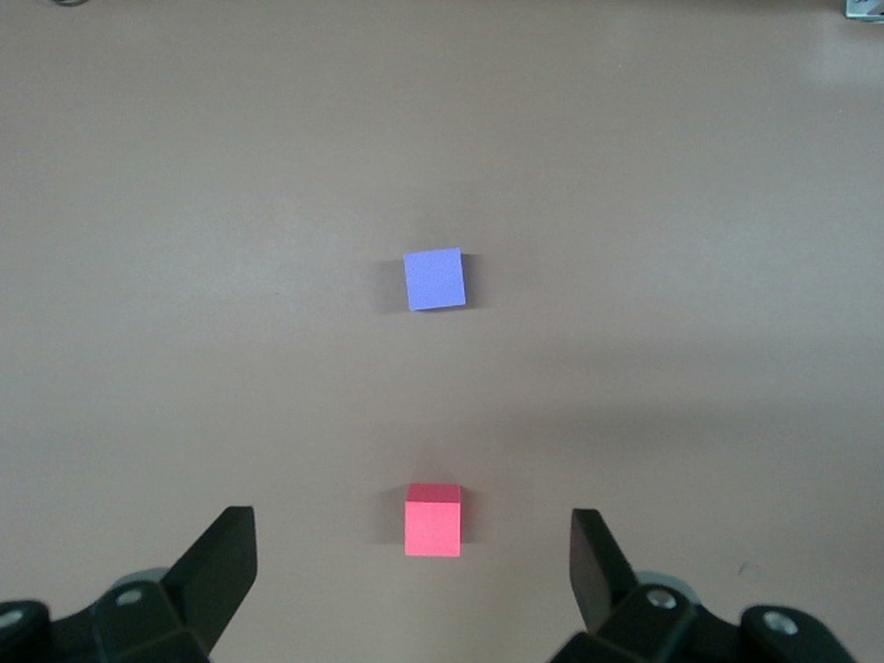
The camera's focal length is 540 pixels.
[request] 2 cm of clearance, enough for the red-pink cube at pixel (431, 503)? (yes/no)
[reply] No.
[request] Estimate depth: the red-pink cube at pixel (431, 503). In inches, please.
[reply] 23.0
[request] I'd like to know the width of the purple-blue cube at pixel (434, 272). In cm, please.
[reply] 6.2
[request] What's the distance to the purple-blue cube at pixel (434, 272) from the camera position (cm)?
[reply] 56.9
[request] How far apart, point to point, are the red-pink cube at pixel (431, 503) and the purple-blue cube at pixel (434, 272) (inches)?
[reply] 9.9
